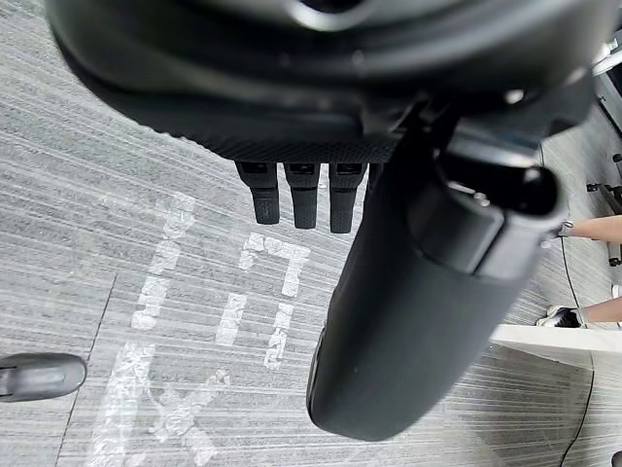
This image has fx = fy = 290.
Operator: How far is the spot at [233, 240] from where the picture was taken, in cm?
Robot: Approx. 62.1 cm
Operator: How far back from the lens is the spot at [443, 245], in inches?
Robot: Approx. 1.7 in
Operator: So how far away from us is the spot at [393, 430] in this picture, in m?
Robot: Approx. 0.073 m
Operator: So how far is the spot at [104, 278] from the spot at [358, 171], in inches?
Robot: Approx. 21.6 in
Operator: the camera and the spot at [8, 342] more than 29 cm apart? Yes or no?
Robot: Yes
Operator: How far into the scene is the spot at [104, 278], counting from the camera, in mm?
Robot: Approx. 492 mm
